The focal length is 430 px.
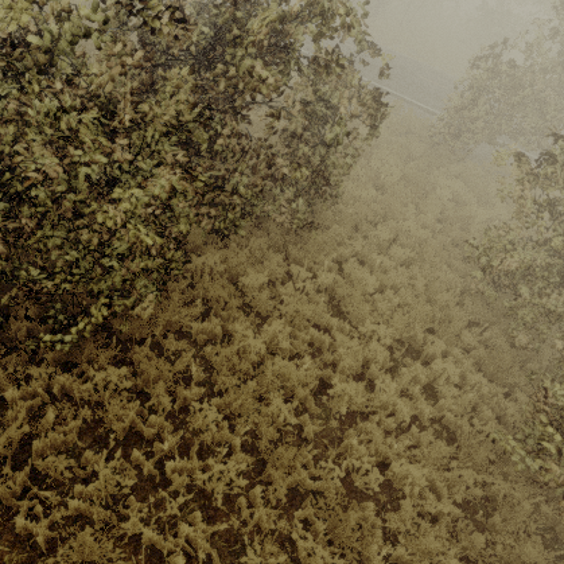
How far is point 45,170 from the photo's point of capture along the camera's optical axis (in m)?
3.58

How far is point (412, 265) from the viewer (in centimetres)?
956

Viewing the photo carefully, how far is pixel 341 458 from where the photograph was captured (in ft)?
20.2

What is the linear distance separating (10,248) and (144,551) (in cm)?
392

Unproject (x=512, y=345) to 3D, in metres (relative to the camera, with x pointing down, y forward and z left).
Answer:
(1.26, 9.16, -4.68)

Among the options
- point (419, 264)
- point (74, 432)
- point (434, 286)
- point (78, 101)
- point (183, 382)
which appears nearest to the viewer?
point (78, 101)

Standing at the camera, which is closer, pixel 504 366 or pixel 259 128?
pixel 504 366

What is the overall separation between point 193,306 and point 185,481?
9.06 feet

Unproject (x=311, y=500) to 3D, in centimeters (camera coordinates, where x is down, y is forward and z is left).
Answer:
(280, 578, -37)

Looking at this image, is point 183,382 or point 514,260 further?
point 514,260

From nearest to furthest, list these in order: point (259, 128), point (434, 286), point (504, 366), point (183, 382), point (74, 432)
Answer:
point (74, 432), point (183, 382), point (504, 366), point (434, 286), point (259, 128)

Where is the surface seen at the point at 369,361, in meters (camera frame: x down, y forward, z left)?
(1.32, 7.49, -1.47)

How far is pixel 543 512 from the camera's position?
21.0 feet

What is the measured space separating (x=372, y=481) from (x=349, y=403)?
1121 mm

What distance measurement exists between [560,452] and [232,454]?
13.3 feet

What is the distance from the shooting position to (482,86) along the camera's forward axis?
1354 cm

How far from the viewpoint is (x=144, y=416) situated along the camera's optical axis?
19.0ft

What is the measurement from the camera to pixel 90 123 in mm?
3803

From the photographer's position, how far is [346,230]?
9.88m

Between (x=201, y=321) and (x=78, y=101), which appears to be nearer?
(x=78, y=101)

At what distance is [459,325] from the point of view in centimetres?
813

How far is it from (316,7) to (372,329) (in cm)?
497

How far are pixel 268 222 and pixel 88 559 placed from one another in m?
6.27
